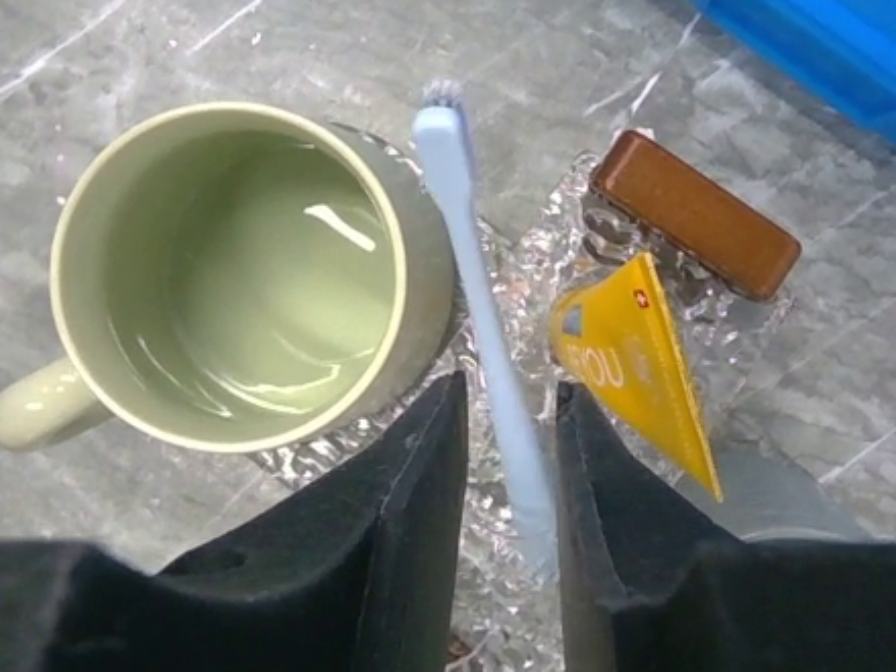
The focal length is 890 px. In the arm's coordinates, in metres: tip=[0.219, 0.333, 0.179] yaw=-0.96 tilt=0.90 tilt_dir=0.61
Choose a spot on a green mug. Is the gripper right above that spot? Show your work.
Green mug: pixel (253, 255)
Where the gripper would land: (530, 351)
Error right in the image ≈ -0.095 m
Error up in the image ≈ 0.034 m
Image right, in the arm's axes = (cos(yaw), sin(yaw)) = (cos(-0.96), sin(-0.96)) = (0.574, -0.819)
Image up, in the arm's axes = (-sin(yaw), cos(yaw)) = (0.819, 0.574)
Move = error right * image right + error up * image up = -0.095 * (0.574, -0.819) + 0.034 * (0.819, 0.574) = (-0.027, 0.097) m
Target = tip + move = (0.219, 0.333) + (-0.027, 0.097) = (0.192, 0.430) m
Distance to move = sqrt((-0.027)^2 + 0.097^2) = 0.101 m
Lined up (within 0.02 m)? 0.101 >= 0.02, so no
